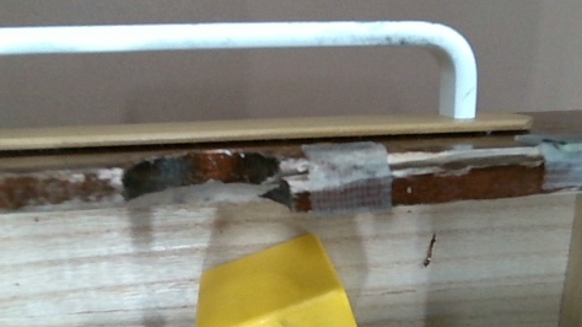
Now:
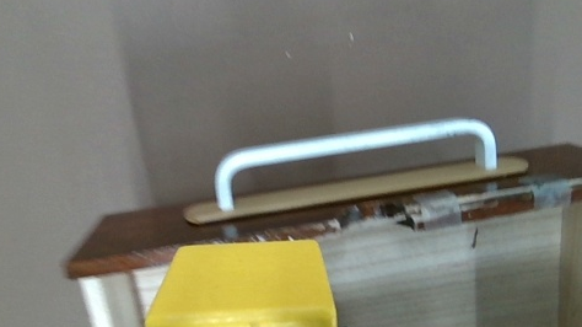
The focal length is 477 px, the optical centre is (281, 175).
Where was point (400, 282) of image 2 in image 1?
hidden
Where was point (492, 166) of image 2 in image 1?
[468, 114]
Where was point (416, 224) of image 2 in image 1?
[295, 194]
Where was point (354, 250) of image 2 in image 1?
[223, 249]
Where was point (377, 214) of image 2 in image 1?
[231, 175]
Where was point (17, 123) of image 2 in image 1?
out of view
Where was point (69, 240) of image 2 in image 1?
out of view
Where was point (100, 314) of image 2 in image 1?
out of view
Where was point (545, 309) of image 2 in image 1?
out of view
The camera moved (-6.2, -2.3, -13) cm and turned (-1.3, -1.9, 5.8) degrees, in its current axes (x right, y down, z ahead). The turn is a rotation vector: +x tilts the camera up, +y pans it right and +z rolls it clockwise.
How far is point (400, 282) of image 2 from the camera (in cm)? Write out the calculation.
Same point in image 1: hidden, so can't triangulate
Depth by eye ≈ 32.8 cm
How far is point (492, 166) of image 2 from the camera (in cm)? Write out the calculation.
Same point in image 1: (468, 114)
Lens distortion: small
Corrected for the turn = (468, 114) rotated by (1.3, 1.9, -5.8) degrees = (479, 82)
Parallax in y = 82 - 166 = -84 px
Pixels from centre = 82 - 175 = -93 px
Depth = (focal length * move down - pixels from centre * move ahead) / parallax = (477 * (-2.3) - (-93) * (-13)) / (-84) = (-1097.1 - 1209) / (-84) = -2306.1 / (-84) = 27.5 cm
